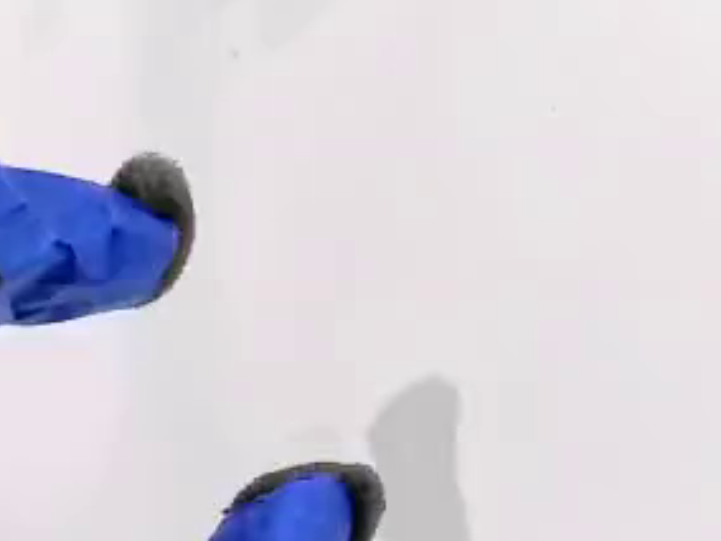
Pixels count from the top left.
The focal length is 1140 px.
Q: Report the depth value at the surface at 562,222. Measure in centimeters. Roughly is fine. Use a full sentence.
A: The surface at 562,222 sits 15 centimeters from the camera.
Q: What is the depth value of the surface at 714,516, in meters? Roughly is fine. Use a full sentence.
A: The surface at 714,516 sits 0.13 meters from the camera.
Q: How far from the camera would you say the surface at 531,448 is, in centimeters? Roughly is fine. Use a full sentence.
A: From where the picture was taken, the surface at 531,448 is about 15 centimeters away.
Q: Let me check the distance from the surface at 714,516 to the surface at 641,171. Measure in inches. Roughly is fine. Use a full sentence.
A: A straight line from the surface at 714,516 to the surface at 641,171 would be 2 inches long.
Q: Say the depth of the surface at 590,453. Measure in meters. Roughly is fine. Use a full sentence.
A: The surface at 590,453 is at a depth of 0.14 meters.
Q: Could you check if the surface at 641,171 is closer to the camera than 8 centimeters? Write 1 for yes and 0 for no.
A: 0
